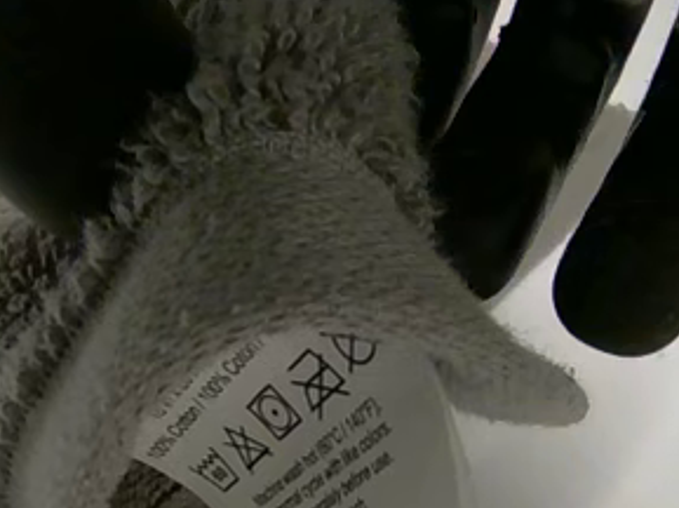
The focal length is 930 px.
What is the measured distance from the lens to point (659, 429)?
1.036 feet

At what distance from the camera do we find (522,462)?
0.954 ft

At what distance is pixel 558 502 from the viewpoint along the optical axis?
0.285 metres

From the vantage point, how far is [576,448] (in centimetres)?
30.0
